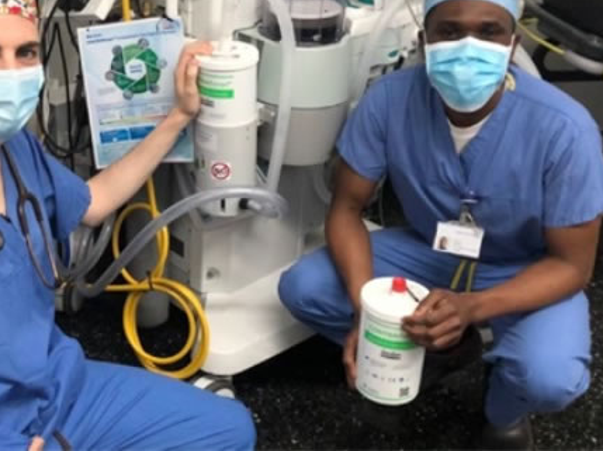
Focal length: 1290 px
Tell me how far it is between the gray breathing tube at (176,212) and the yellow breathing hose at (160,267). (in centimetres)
26.7 cm.
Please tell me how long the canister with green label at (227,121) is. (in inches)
13.3 in.
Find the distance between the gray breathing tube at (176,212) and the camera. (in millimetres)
2505 mm.
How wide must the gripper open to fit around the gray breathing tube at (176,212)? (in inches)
1.0 in.
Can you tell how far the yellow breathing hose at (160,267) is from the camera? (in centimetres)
273.7 cm.
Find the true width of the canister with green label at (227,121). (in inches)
4.6 in.
